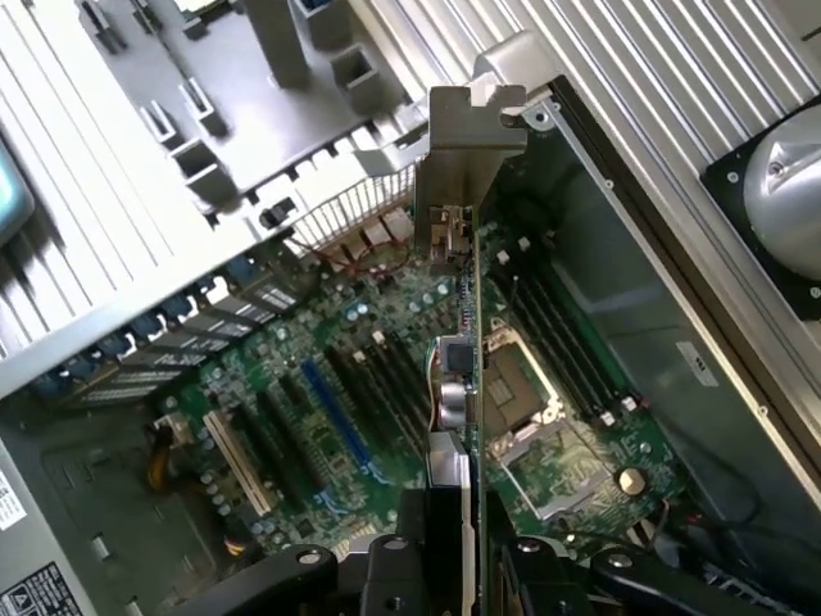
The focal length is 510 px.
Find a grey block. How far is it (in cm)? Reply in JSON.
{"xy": [357, 77], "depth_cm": 42.4}
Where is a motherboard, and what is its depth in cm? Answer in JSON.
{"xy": [300, 429], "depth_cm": 39.4}
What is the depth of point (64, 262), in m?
0.425
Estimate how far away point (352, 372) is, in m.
0.398
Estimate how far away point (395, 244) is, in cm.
40.8
